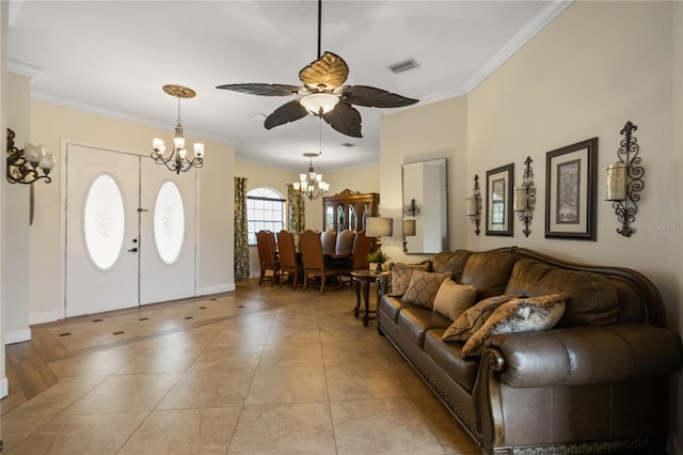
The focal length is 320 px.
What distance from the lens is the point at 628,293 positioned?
6.09ft

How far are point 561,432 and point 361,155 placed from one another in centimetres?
657

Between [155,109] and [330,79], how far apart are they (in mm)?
3712

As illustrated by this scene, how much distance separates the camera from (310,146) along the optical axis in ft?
22.3

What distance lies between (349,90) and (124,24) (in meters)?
2.06

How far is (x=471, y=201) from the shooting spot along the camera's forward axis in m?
3.83

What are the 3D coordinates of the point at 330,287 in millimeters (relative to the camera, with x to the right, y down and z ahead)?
(-234, 1259, 6699)

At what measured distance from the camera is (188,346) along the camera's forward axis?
134 inches

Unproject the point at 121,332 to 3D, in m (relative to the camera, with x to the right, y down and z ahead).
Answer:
(-2.63, 1.25, 3.82)

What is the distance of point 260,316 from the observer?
15.0ft

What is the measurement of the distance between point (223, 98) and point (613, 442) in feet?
16.0

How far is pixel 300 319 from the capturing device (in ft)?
14.4

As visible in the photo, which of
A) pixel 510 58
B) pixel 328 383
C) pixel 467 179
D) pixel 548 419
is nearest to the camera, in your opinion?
pixel 548 419

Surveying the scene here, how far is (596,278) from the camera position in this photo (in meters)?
1.94

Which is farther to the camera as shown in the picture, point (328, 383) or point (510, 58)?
point (510, 58)

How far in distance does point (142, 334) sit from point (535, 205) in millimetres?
4408

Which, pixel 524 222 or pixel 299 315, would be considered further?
pixel 299 315

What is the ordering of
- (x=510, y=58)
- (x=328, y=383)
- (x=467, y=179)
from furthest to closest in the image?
(x=467, y=179) > (x=510, y=58) > (x=328, y=383)

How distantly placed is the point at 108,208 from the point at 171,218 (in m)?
0.92

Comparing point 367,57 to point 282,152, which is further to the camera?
point 282,152

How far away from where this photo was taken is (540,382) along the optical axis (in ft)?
5.08

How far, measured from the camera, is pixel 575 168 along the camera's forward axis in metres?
2.44

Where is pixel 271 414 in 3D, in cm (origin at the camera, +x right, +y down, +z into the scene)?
(-47, 125, 215)
